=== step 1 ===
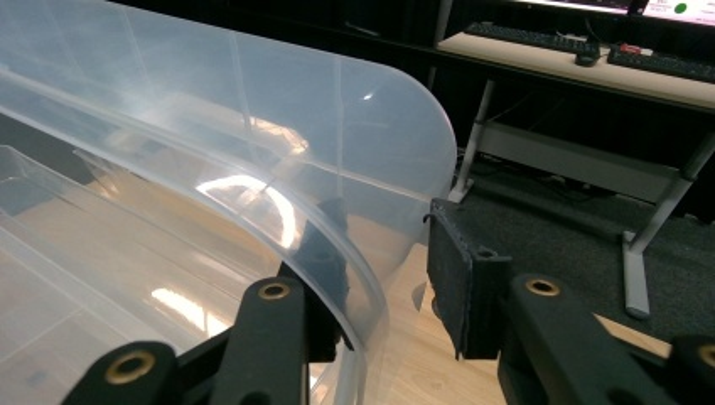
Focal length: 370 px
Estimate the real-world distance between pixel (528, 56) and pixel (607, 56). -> 26.3 cm
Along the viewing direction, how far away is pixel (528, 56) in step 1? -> 104.8 cm
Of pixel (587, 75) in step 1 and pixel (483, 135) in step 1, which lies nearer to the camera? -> pixel (587, 75) in step 1
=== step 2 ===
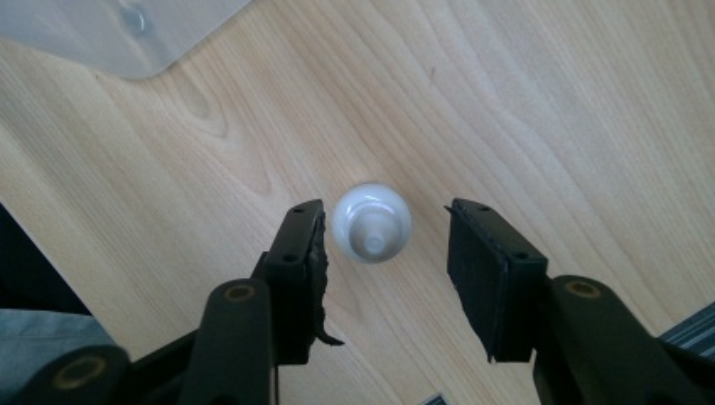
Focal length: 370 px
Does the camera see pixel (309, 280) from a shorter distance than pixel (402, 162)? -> yes
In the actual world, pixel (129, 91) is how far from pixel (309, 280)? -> 16.9 cm
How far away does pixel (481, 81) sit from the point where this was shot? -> 18.0 cm
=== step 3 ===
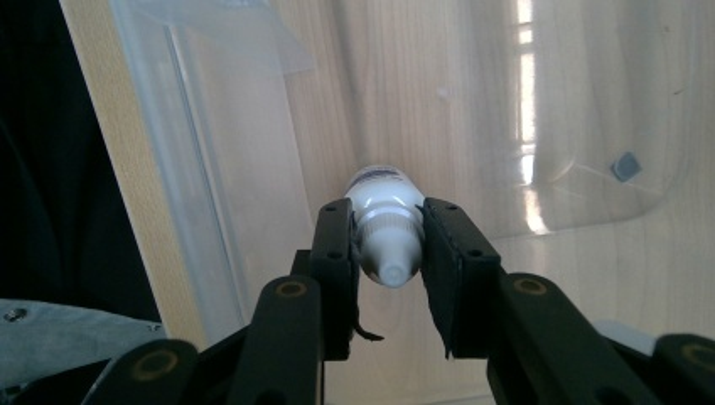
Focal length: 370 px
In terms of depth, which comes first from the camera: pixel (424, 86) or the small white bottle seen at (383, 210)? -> the small white bottle seen at (383, 210)
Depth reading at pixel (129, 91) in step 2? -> 18.4 cm
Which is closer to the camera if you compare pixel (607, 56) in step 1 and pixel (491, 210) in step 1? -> pixel (607, 56) in step 1
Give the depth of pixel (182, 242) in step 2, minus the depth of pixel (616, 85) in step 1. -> -69.7 cm
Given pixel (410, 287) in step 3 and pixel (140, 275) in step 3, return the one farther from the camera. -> pixel (140, 275) in step 3
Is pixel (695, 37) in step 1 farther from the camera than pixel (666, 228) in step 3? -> yes
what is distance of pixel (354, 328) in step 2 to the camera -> 19.4 cm
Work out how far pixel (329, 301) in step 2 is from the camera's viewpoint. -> 19.2 cm
